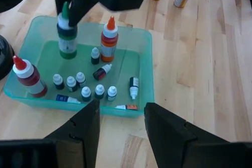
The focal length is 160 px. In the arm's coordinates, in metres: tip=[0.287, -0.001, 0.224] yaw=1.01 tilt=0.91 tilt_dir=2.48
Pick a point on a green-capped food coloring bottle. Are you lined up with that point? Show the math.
Green-capped food coloring bottle: at (67, 37)
Where the gripper would land, going straight down: (100, 152)
Offset right in the picture ≈ -0.071 m
Offset up in the picture ≈ 0.161 m
Picture right, in the arm's axes = (cos(yaw), sin(yaw)) = (cos(1.01), sin(1.01)) = (0.532, 0.847)
Picture up, in the arm's axes = (-sin(yaw), cos(yaw)) = (-0.847, 0.532)
Move = offset right * picture right + offset up * picture up = -0.071 * (0.532, 0.847) + 0.161 * (-0.847, 0.532) = (-0.174, 0.026) m
Target = tip + move = (0.287, -0.001) + (-0.174, 0.026) = (0.113, 0.025) m
Distance to move = sqrt((-0.174)^2 + 0.026^2) = 0.176 m
Lined up (within 0.02 m)? 0.176 >= 0.02, so no
